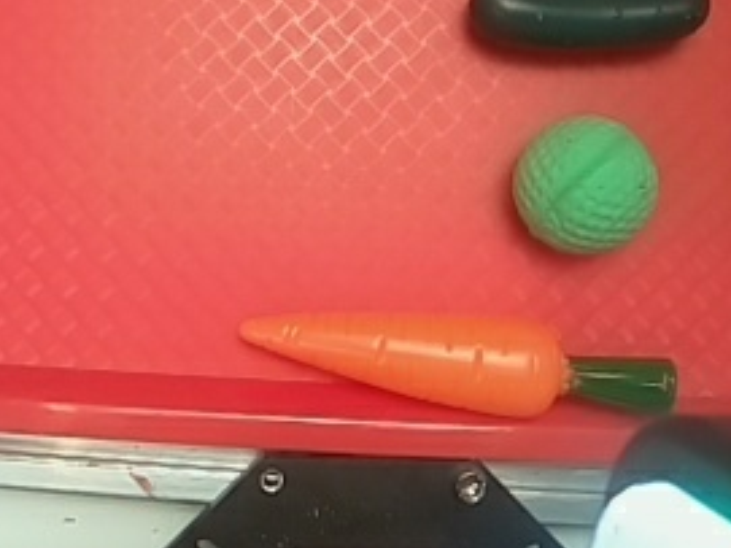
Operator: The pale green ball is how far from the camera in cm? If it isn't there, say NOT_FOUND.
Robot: 26.3 cm or so.
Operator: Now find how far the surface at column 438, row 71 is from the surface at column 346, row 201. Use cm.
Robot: Close to 5.3 cm.
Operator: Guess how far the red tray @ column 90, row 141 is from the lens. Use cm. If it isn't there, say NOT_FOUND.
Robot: About 28.2 cm from the camera.
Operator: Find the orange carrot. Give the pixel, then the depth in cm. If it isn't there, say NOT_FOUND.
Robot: column 419, row 360, 27.6 cm
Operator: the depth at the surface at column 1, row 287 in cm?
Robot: It's about 27.9 cm away.
